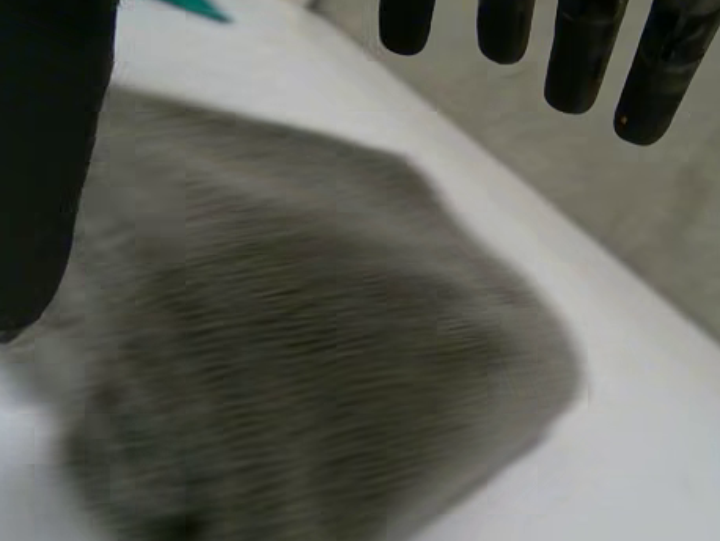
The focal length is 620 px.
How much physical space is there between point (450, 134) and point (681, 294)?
31.1 cm

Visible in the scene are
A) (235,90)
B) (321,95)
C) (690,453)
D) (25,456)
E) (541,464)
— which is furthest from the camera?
(321,95)

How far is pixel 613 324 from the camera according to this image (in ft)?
1.567

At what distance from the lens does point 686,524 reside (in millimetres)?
289

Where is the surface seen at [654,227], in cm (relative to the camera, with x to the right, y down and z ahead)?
(31.5, -4.6, 65.2)

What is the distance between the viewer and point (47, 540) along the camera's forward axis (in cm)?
14.7

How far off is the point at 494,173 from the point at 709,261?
0.789 ft

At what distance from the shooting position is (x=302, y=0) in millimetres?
915

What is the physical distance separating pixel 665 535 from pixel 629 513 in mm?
20

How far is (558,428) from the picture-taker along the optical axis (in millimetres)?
300

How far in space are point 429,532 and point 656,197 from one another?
55.8cm

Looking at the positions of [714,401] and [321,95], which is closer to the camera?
[714,401]

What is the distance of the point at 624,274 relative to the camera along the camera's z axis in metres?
0.641

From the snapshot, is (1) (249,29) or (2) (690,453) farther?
(1) (249,29)

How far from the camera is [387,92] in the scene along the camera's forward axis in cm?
74.0

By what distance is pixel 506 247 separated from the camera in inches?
19.14

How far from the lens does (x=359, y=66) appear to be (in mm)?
761

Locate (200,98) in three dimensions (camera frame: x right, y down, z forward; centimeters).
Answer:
(-10.4, -11.2, 40.8)

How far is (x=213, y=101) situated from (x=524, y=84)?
0.449m

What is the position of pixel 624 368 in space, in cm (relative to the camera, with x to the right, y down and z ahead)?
(17.8, 6.6, 41.0)

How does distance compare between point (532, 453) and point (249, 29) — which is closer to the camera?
point (532, 453)

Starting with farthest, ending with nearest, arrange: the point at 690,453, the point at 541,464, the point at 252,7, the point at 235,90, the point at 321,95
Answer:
1. the point at 252,7
2. the point at 321,95
3. the point at 235,90
4. the point at 690,453
5. the point at 541,464

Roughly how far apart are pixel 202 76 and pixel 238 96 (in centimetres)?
2.8
